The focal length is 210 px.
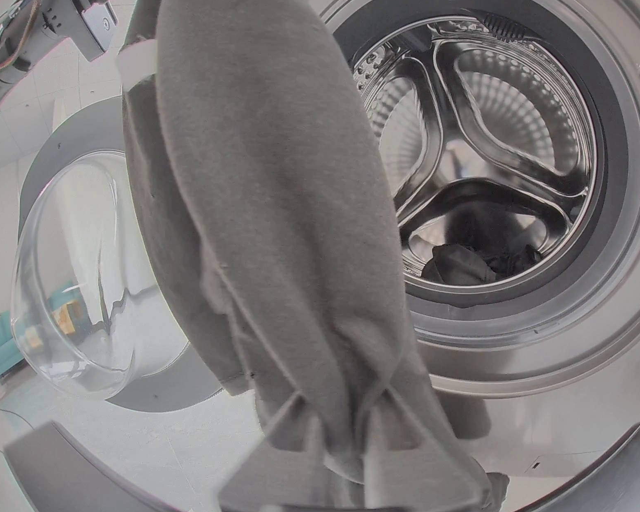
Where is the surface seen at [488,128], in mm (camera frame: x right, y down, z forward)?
(285, -225, 266)

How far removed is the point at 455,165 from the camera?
32.6cm

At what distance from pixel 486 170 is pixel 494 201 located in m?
0.061

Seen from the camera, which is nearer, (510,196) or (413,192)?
(510,196)

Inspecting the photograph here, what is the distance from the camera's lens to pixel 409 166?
1.286 feet

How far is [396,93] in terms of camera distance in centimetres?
35.8

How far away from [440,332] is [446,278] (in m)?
0.161

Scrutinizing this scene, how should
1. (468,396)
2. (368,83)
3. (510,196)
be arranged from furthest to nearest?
(368,83) → (510,196) → (468,396)

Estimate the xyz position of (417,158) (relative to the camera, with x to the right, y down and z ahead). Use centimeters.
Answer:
(18.9, -19.4, 37.2)

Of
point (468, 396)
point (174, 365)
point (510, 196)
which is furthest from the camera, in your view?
point (510, 196)

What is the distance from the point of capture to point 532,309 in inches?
4.55

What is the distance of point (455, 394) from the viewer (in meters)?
0.172

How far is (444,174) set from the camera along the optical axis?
13.57 inches

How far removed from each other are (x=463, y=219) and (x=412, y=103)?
255 millimetres

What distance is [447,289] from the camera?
21.9 centimetres

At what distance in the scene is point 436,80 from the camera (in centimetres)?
29.2

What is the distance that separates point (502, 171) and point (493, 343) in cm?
31.6

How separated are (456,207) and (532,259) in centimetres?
17.3

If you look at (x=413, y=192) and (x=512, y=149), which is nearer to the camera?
(x=512, y=149)

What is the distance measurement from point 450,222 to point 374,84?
1.077 feet

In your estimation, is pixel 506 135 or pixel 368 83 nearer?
pixel 506 135

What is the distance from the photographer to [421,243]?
17.32 inches

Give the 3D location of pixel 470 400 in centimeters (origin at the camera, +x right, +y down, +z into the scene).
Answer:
(15.2, 15.2, 16.2)
